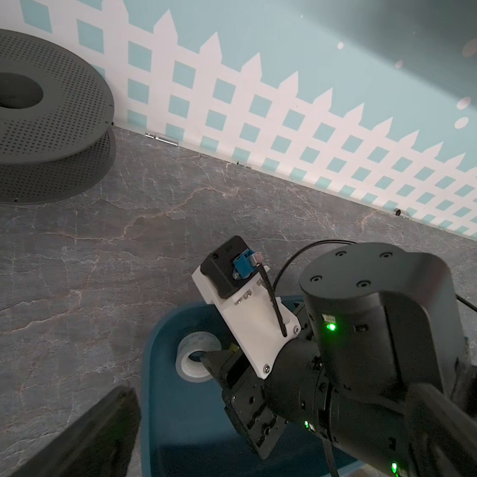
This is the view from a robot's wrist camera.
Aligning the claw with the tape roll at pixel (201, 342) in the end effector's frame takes 7.3 centimeters left and 14.3 centimeters down.
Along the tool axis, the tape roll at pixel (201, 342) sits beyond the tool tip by 17.0 centimeters.
